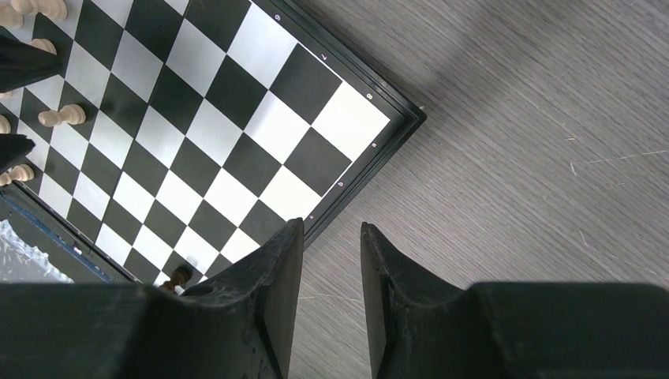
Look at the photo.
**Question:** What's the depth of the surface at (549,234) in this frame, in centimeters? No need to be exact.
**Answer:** 22 cm

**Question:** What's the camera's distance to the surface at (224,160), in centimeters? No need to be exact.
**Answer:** 25 cm

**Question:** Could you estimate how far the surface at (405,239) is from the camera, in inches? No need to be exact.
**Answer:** 10 in

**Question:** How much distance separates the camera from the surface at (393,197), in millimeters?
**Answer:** 242 mm

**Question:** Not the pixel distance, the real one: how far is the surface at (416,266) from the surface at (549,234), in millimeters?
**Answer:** 170 mm

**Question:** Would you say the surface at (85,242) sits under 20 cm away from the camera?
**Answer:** no

